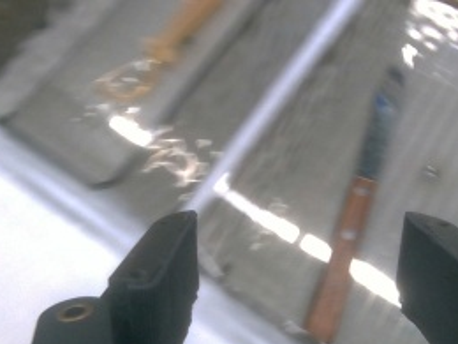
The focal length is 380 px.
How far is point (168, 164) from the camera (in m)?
0.250
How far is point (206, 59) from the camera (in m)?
0.276
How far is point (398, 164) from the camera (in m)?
0.242
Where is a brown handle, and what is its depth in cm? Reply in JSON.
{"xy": [333, 290], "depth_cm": 21.9}
